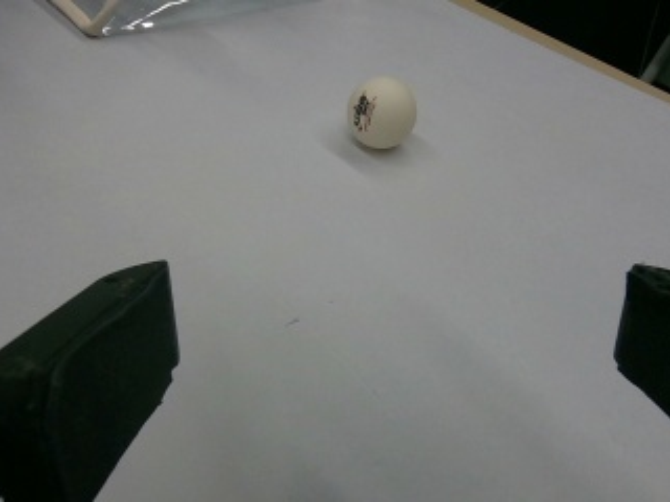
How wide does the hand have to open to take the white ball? It measures about 37 mm.
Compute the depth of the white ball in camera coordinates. Roughly 243 mm from the viewpoint.
